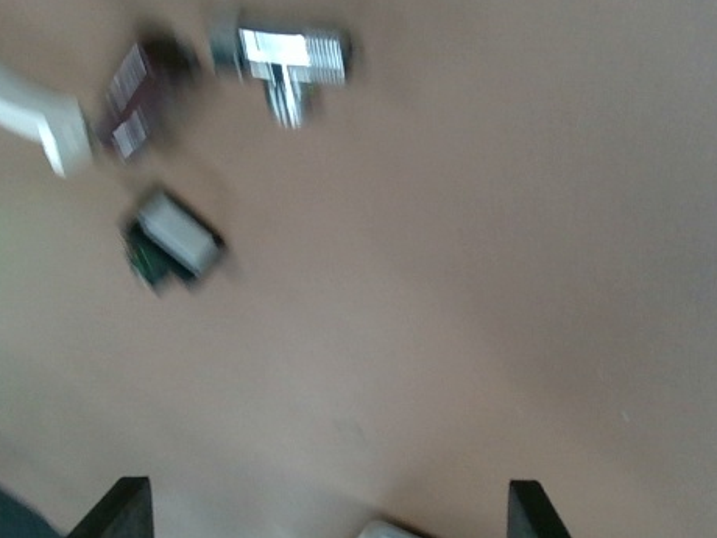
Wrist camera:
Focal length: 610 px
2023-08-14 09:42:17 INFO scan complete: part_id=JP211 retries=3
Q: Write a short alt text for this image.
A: Blurred gripper-camera view of a few small objects on a plain tan surface.
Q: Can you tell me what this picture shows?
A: It is a blurry view from a gripper camera of a plain brownish surface, with a shiny metal T-shaped fitting and a few other small objects toward the upper left and dark gripper tips at the bottom edge.
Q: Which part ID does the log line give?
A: The part ID in the log line is JP211.
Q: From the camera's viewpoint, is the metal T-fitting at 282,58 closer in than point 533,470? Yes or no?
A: Yes
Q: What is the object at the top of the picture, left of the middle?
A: A shiny metal T-shaped fitting
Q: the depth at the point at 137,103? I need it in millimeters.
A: Around 276 millimeters.
